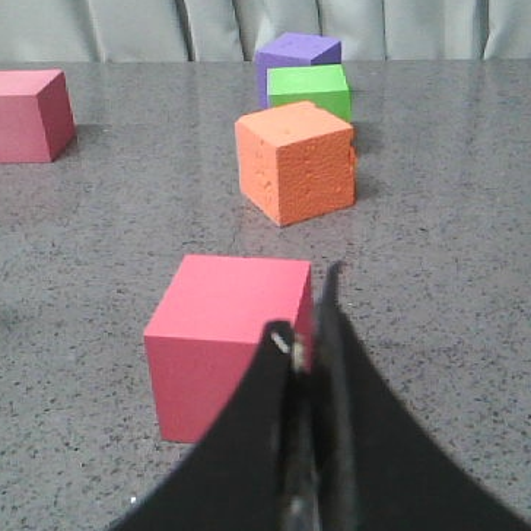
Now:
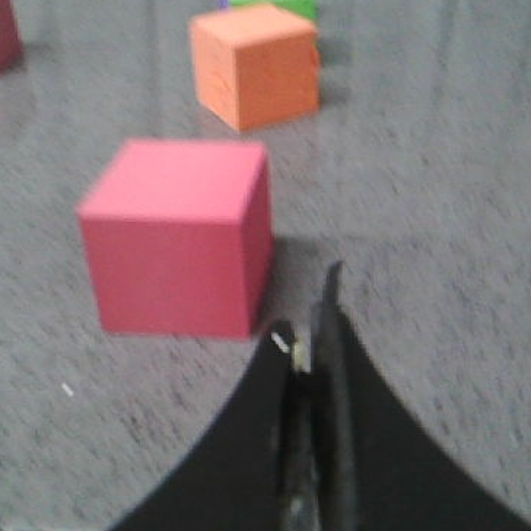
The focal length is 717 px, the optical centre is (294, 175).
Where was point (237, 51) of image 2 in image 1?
[278, 152]
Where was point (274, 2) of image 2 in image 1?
[313, 98]
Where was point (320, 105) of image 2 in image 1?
[356, 200]
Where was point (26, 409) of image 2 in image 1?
[96, 517]
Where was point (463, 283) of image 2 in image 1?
[495, 397]
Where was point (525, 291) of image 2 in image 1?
out of view
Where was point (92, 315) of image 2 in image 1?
[151, 421]
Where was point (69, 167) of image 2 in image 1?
[123, 261]
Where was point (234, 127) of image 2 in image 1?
[276, 223]
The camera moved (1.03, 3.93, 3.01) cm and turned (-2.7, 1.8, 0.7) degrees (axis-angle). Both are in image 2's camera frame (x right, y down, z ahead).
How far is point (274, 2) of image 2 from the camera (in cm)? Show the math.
Match in image 1: (313, 98)
Lens distortion: small
Corrected for the turn = (313, 98) rotated by (2.7, -1.8, -0.7) degrees = (289, 64)
Parallax in y = 64 − 2 = 62 px
Pixels from centre = 64 − 175 = -111 px
Depth = (focal length × move down − pixels from centre × move ahead) / parallax = (717 × 3.93 − (-111) × 3.01) / 62 = (2817.81 − (-334.11)) / 62 = 3151.92 / 62 = 50.8 cm
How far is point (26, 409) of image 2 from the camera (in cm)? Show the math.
Match in image 1: (96, 517)
Lens distortion: small
Corrected for the turn = (96, 517) rotated by (2.7, -1.8, -0.7) degrees = (80, 482)
Parallax in y = 482 − 409 = 73 px
Pixels from centre = 482 − 175 = 307 px
Depth = (focal length × move down − pixels from centre × move ahead) / parallax = (717 × 3.93 − 307 × 3.01) / 73 = (2817.81 − 924.07) / 73 = 1893.74 / 73 = 25.9 cm
